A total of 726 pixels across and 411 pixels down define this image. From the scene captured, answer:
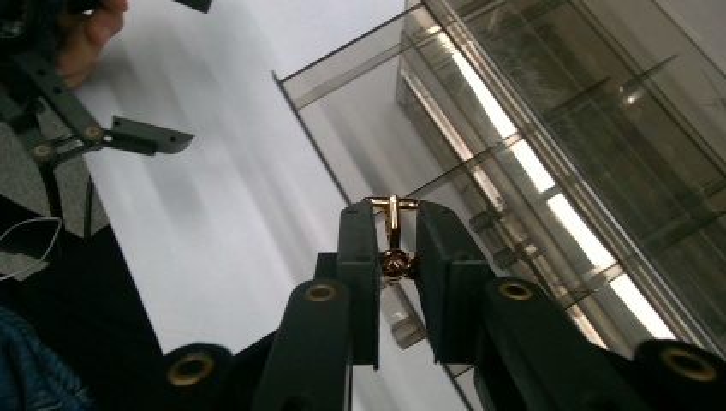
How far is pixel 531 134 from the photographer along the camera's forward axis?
0.490 ft

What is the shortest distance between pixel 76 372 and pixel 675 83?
0.456m

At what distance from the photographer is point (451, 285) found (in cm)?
7.2

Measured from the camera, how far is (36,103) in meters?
0.187

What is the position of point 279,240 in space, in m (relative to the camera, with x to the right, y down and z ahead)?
(-0.054, 0.023, 0.245)

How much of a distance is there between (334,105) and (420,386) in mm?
194

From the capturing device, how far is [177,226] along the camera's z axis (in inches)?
9.81

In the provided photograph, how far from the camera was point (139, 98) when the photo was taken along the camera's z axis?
273mm

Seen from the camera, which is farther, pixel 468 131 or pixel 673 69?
pixel 673 69

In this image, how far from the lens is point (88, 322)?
0.313m

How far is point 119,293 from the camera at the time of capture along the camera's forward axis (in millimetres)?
327

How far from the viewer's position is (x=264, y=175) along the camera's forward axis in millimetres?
257

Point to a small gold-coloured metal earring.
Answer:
[392,225]

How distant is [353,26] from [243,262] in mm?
193

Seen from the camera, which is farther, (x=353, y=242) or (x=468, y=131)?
(x=468, y=131)

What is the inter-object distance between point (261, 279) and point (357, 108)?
135 millimetres

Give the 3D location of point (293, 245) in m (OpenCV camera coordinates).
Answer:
(-0.045, 0.027, 0.244)
